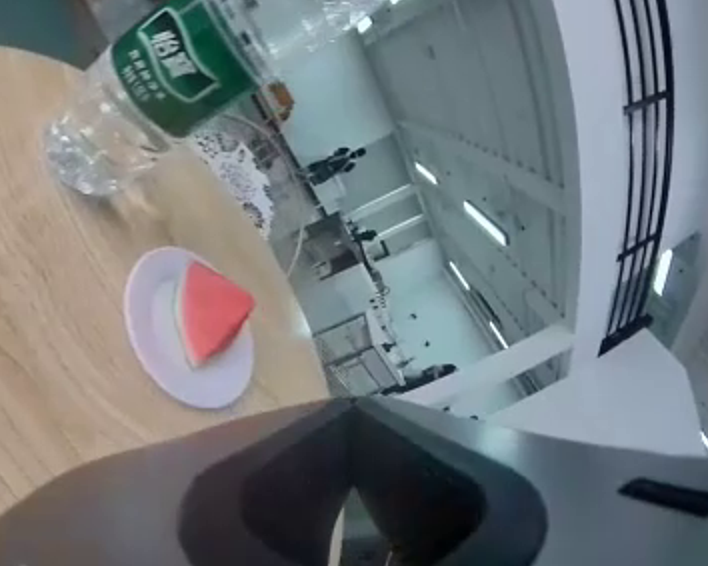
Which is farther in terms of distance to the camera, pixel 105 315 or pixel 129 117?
pixel 105 315

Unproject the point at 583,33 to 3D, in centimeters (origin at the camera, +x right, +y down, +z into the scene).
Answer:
(127.3, -133.5, 108.5)

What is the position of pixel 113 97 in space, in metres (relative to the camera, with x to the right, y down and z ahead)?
(-0.145, -0.108, 0.131)

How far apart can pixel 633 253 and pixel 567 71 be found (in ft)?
6.788

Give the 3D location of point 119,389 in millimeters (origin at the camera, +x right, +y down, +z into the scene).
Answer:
(-145, 69, 157)

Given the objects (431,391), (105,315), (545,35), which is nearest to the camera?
(105,315)

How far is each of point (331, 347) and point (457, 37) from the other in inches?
129.90

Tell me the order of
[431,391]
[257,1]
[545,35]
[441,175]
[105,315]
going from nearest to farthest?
[257,1] < [105,315] < [545,35] < [431,391] < [441,175]

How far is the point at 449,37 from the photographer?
8.080 ft

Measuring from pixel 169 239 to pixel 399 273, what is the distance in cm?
492.6

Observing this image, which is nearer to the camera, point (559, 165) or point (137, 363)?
point (137, 363)

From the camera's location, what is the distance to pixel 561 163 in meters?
2.024

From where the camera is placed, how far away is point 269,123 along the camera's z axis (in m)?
4.474

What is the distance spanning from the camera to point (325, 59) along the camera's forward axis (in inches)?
167.21

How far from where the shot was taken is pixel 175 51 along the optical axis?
12.3cm

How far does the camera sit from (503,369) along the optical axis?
8.722ft

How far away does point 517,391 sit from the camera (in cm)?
421.0

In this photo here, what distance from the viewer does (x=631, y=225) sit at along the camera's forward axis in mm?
2130

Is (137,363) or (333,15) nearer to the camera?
(333,15)

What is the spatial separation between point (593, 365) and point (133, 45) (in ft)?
13.571

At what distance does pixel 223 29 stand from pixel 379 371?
2577mm

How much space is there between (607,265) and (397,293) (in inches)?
131.54

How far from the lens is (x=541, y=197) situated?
234.1 cm
